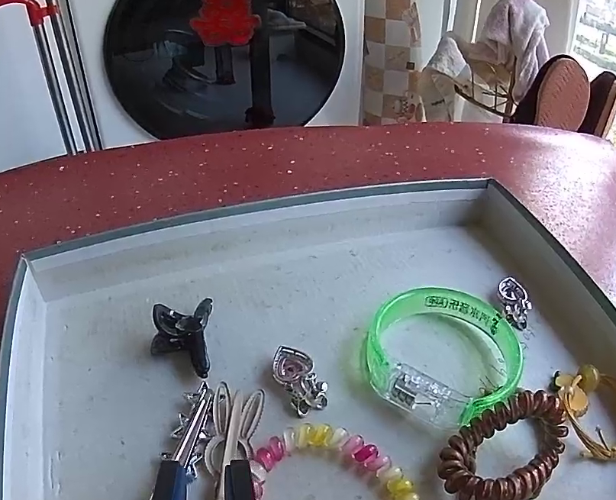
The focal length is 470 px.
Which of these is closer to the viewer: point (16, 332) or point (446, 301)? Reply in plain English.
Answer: Looks like point (16, 332).
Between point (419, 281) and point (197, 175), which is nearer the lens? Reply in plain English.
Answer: Point (419, 281) sits closer.
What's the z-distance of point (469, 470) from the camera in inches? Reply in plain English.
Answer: Somewhere near 6.3 inches.
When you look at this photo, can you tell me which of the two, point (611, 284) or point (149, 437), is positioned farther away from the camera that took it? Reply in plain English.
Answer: Probably point (611, 284).
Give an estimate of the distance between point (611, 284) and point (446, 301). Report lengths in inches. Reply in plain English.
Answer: Estimated: 6.2 inches.
